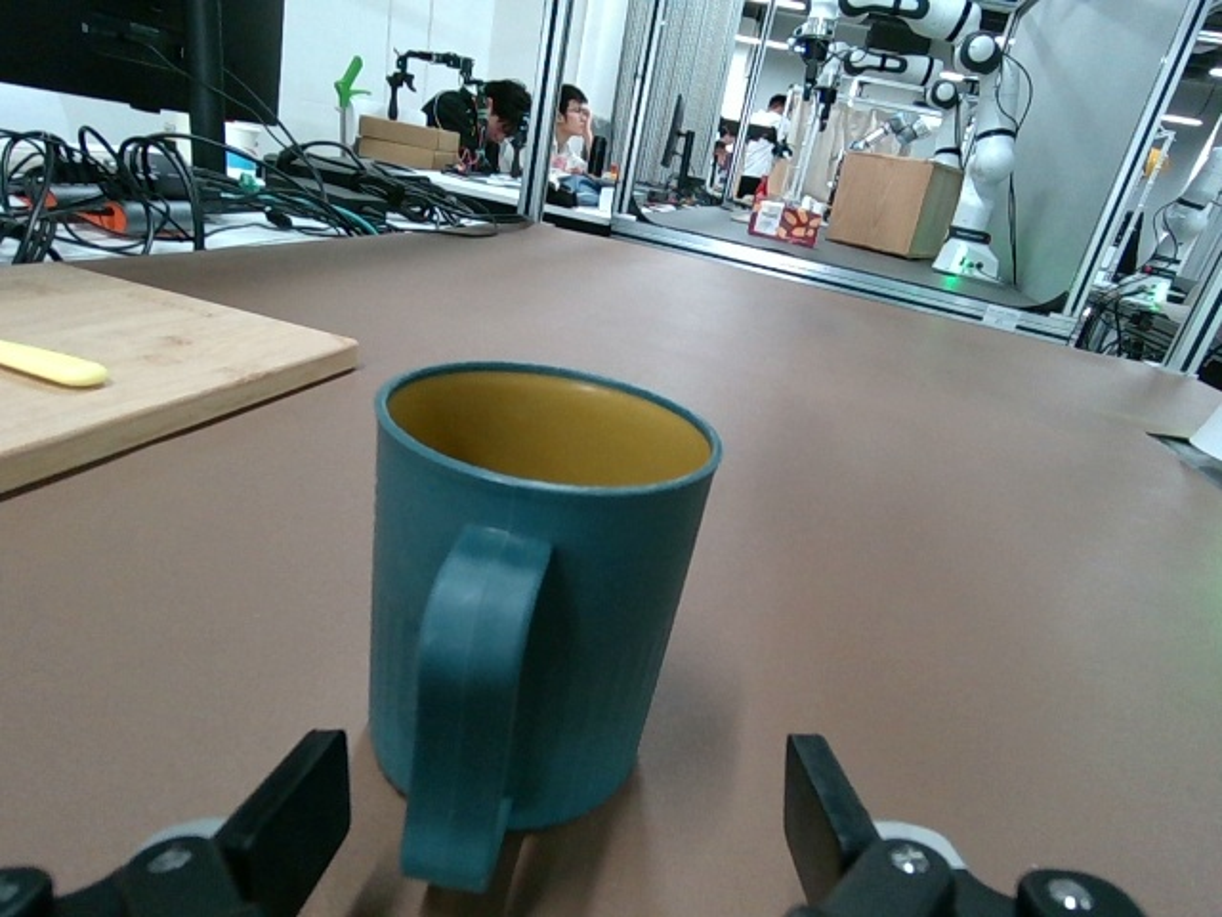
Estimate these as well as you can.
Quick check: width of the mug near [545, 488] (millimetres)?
71 mm
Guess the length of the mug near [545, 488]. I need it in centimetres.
11.9 cm
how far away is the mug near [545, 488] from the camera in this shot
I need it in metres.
0.140 m
